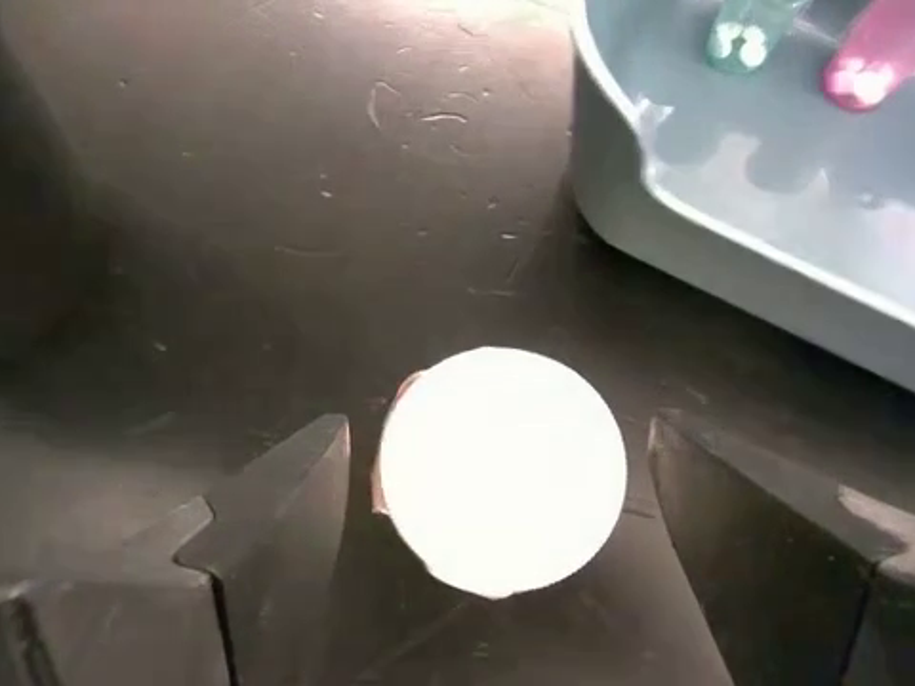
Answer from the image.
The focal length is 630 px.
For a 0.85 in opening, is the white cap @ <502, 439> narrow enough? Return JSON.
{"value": false}
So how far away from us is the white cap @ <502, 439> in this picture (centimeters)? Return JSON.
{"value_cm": 11.7}
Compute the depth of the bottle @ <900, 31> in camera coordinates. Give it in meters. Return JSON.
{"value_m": 0.175}
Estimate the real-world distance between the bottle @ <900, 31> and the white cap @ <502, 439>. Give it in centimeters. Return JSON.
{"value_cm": 16.9}
